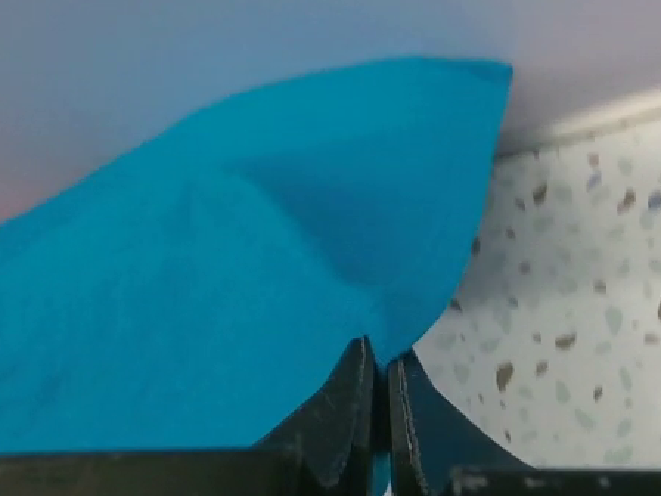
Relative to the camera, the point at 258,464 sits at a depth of 34 mm.
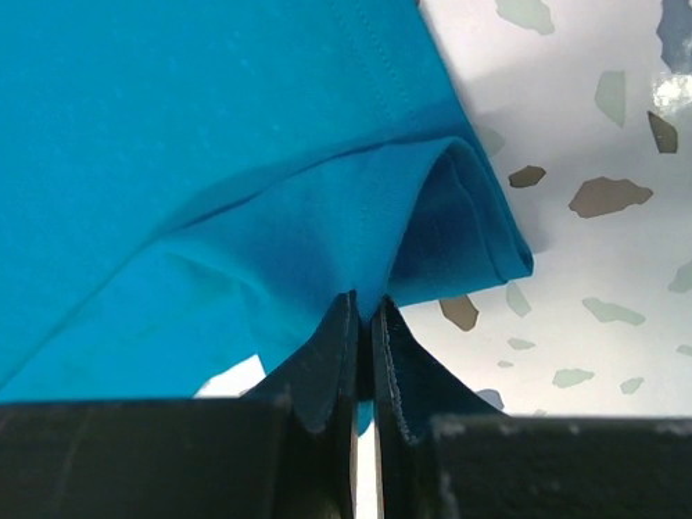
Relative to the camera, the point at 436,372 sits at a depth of 91 mm.
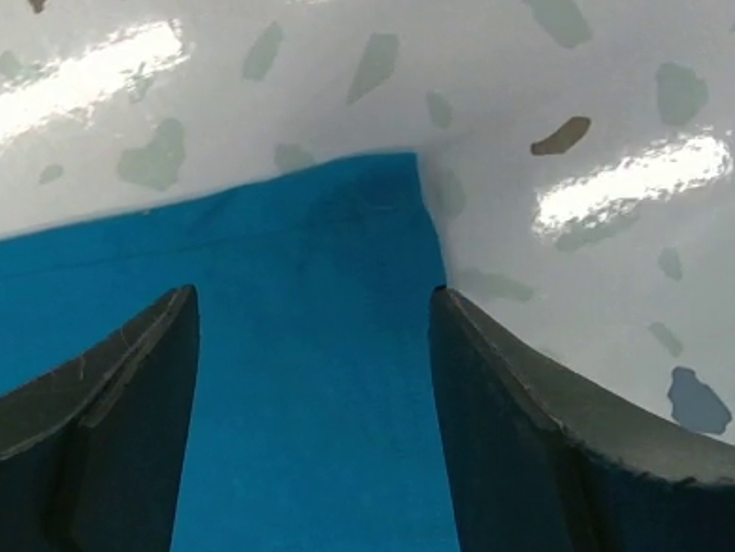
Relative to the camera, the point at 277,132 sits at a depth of 177 mm.
